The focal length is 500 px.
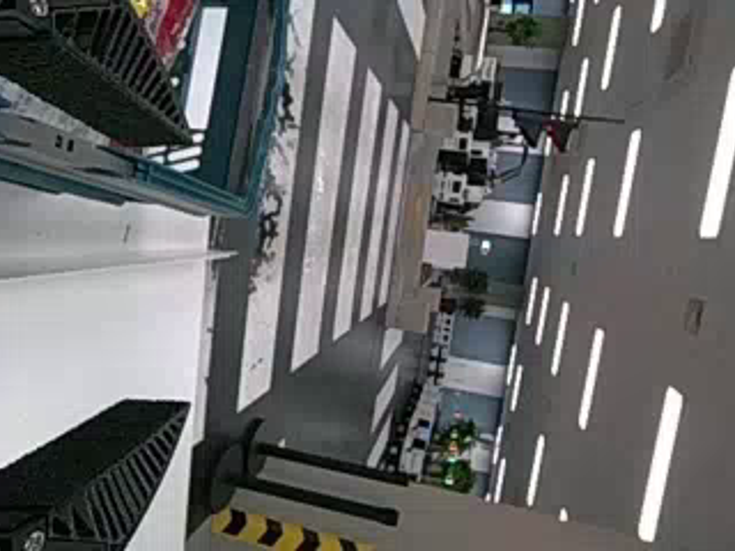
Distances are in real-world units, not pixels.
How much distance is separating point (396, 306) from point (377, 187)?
7.625ft

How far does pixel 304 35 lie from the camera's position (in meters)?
2.584

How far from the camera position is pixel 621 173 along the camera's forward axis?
6.277m

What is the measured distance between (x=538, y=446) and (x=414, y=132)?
5644 mm

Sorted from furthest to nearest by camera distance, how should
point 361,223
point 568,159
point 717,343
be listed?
point 568,159 > point 361,223 > point 717,343

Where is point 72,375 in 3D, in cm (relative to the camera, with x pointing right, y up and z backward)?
(-24.2, -8.2, -40.6)

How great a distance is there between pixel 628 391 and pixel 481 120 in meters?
6.153

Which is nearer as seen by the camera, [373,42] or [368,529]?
[368,529]

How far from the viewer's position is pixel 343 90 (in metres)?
3.409

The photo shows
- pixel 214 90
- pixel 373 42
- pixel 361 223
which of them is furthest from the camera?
pixel 361 223

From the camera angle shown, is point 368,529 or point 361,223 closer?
point 368,529

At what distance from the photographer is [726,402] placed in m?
3.021

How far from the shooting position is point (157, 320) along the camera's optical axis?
0.508m

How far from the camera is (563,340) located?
805.4cm

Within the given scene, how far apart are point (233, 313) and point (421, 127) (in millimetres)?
4696

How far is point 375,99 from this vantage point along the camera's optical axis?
429.5cm

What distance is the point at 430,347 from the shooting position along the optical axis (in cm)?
1445.0

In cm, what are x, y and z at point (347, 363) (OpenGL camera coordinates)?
(-18.9, -85.9, -485.3)

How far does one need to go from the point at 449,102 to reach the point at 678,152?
286.2 centimetres

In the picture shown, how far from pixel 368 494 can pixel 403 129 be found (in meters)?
4.215

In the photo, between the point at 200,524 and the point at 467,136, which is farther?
the point at 467,136

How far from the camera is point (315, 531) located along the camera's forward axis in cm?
243.9

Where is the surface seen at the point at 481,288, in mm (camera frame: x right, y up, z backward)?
(3228, -354, -14160)
